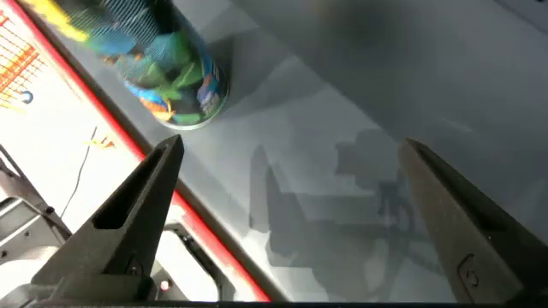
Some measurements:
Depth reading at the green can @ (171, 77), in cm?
Roughly 17.3 cm.

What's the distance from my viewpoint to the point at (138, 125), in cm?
That's 24.3 cm.

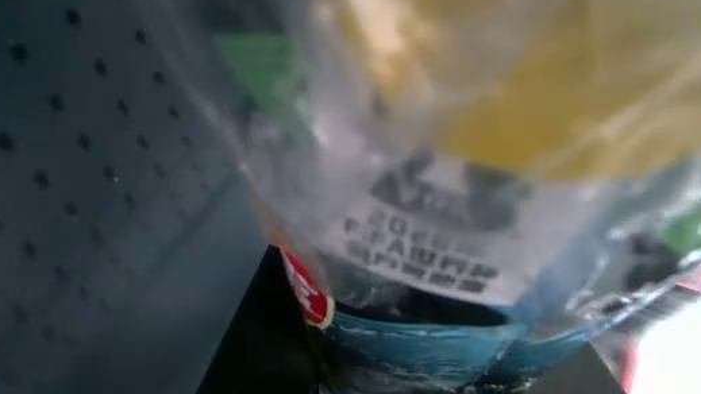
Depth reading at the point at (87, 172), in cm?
Roughly 20.7 cm.

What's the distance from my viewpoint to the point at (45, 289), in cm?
That's 21.3 cm.

